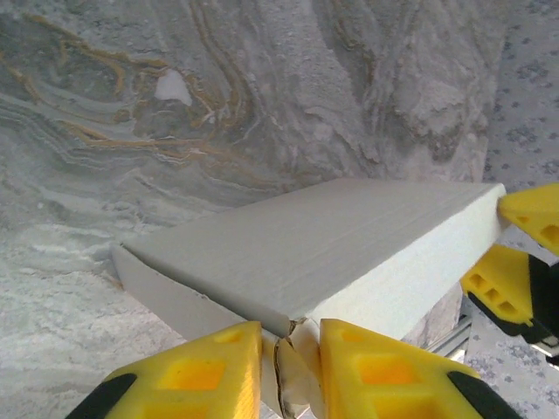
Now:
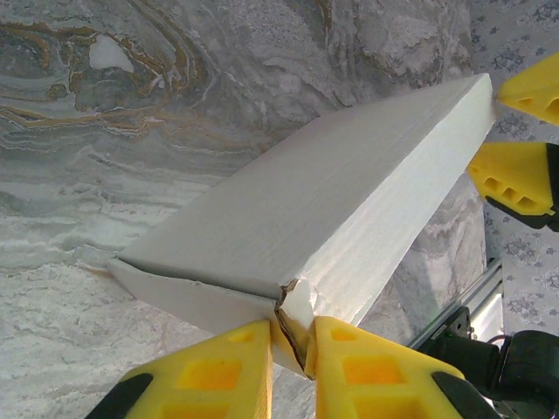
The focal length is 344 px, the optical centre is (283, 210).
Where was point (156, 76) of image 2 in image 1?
[209, 112]
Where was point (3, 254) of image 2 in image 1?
[42, 257]
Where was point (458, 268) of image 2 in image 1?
[431, 321]
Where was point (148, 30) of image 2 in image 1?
[212, 69]
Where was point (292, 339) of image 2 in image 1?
moved
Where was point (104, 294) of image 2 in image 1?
[118, 305]
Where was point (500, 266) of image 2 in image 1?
[470, 325]
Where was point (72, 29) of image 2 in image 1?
[147, 61]
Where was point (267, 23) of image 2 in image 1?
[317, 74]
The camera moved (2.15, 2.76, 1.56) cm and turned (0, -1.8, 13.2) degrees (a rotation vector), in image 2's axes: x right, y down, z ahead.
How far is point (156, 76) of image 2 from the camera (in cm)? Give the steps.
Same point in image 1: (209, 112)
Lens distortion: small
With the camera's turn undone = (209, 112) rotated by (0, 1.8, -13.2) degrees = (200, 131)
Shift in y = 131 − 76 = 55 px
Pixels from centre = 131 − 210 = -79 px
Depth = (focal length × move down − pixels from centre × move ahead) ÷ shift = (344 × 2.76 − (-79) × 1.56) ÷ 55 = (949.44 − (-123.24)) ÷ 55 = 1072.68 ÷ 55 = 19.5 cm
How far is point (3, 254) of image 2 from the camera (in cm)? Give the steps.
Same point in image 1: (42, 257)
Lens distortion: small
With the camera's turn undone = (42, 257) rotated by (0, 1.8, -13.2) degrees = (74, 308)
Shift in x = 74 − 3 = 71 px
Pixels from centre = 74 − 283 = -209 px
Depth = (focal length × move right − pixels from centre × move ahead) ÷ shift = (344 × 2.15 − (-209) × 1.56) ÷ 71 = (739.6 − (-326.04)) ÷ 71 = 1065.64 ÷ 71 = 15.0 cm
